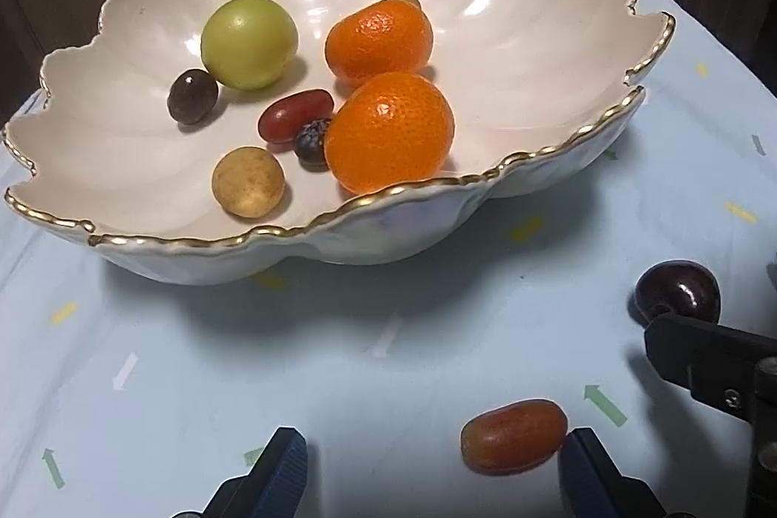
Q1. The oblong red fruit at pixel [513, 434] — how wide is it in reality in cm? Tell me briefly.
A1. Maybe 1.9 cm.

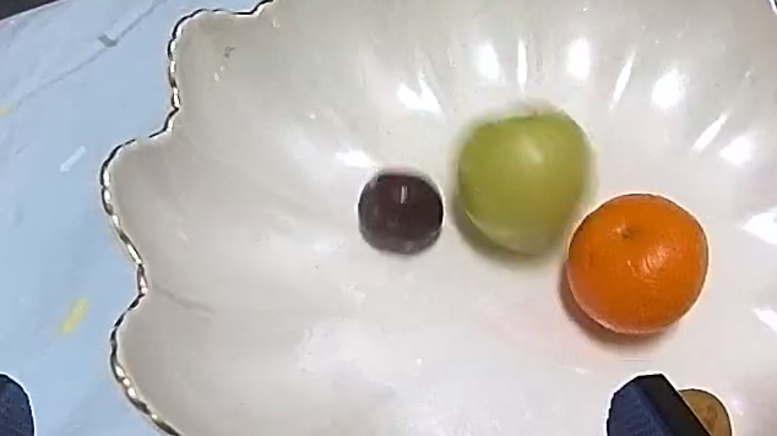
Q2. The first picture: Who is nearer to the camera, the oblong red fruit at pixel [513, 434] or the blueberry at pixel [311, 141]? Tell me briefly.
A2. The closer one is the oblong red fruit.

